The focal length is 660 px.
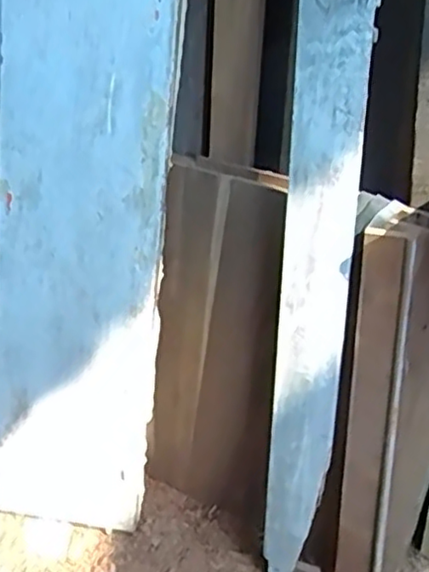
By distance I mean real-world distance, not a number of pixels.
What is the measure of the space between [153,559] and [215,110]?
0.830 m

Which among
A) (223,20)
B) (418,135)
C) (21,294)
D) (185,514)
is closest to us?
(418,135)

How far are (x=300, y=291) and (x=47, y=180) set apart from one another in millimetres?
437

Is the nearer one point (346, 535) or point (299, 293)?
point (299, 293)

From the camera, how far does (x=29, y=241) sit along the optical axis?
1.100 metres

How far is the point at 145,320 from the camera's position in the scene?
1135 millimetres

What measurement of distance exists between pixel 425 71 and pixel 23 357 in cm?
80.5

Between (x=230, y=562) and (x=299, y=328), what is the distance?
1.677 feet

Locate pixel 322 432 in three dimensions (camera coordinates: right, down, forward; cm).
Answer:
(17.8, 24.3, 110.9)

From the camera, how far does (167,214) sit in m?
1.101

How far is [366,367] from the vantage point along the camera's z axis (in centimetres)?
105.4

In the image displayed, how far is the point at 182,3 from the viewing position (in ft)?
3.028

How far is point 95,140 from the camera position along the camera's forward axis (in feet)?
3.344

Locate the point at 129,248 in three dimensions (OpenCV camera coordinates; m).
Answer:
(-0.138, -0.061, 1.082)

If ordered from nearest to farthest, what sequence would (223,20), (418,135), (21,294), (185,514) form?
1. (418,135)
2. (223,20)
3. (21,294)
4. (185,514)

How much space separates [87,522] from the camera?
1.289 m

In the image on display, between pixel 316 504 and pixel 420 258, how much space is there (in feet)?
1.556

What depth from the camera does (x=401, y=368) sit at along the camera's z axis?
1.035 meters

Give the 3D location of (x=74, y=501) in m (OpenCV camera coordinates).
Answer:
(-0.267, 0.411, 1.279)

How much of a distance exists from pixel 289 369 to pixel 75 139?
0.497 meters

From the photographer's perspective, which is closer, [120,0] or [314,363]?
[120,0]

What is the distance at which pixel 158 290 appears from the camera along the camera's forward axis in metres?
1.117

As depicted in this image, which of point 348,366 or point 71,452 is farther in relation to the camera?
point 71,452
